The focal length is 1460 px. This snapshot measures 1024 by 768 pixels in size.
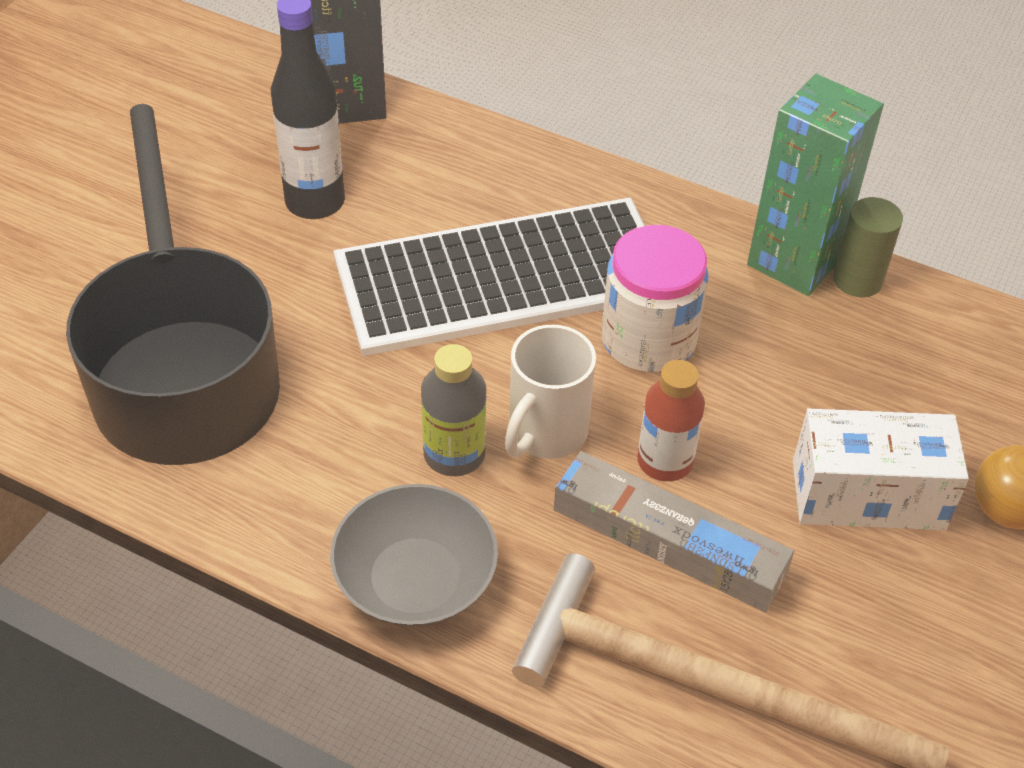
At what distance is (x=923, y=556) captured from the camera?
1.20 metres

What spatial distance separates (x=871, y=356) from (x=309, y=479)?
0.52 meters

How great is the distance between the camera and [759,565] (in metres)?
1.15

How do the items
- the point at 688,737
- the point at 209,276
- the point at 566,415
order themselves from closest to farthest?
the point at 688,737
the point at 566,415
the point at 209,276

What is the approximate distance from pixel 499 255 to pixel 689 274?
0.712 ft

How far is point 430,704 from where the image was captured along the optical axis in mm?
1943

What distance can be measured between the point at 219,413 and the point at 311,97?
31.7 cm

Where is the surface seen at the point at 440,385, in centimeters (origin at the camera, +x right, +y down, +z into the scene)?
(-5.7, 0.1, 117.4)

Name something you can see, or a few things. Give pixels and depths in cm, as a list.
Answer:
- box (879, 469): 116.8 cm
- jar (654, 297): 125.0 cm

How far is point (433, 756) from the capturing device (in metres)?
1.90

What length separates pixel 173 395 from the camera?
1.17 metres

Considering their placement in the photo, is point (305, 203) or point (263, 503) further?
point (305, 203)

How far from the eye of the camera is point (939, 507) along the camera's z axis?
1195mm

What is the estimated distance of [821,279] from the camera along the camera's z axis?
1.40 meters

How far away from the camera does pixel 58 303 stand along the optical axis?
4.471 feet

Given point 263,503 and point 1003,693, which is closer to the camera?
point 1003,693

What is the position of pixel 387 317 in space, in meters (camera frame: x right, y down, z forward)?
(-0.114, -0.061, 1.340)

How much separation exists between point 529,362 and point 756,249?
28.0cm
